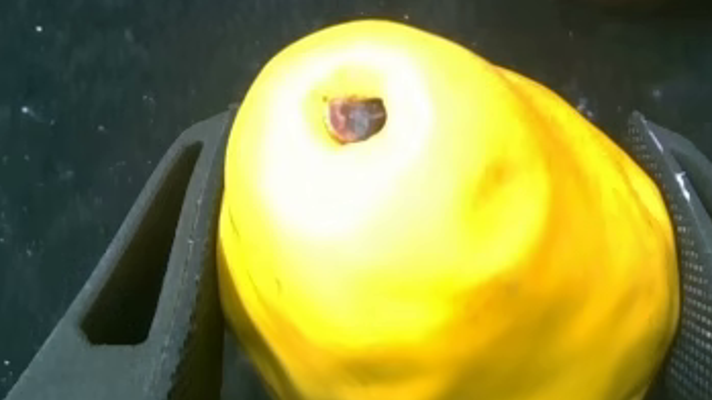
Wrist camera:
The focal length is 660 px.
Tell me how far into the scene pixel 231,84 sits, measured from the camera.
I'd say 145 millimeters.
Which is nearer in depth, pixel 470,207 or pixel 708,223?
Closer: pixel 470,207
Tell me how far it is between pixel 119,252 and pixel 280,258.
About 30 millimeters.
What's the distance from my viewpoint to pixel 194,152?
Its depth is about 110 millimeters.
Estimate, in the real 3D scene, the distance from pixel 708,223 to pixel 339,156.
Around 56 millimeters, point to point.
